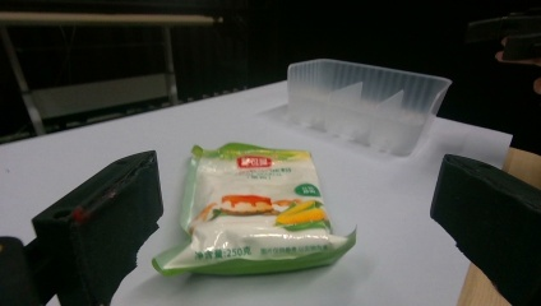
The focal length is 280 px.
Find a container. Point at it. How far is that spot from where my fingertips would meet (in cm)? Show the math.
Where the fingertips would meet: pixel (294, 171), depth ≈ 11.4 cm
Container: pixel (350, 114), depth ≈ 41.5 cm
Forward = object depth - fingertip depth = 41.5 - 11.4 = 30.1 cm
Right of the fingertips ≈ 10.9 cm
Down from the fingertips ≈ -6.6 cm
Straight-line distance = √(forward² + right² + down²) = √(30.1² + 10.9² + (-6.6)²) = 32.7 cm
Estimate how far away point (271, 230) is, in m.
0.197
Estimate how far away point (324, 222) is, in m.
0.207
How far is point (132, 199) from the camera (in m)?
0.070
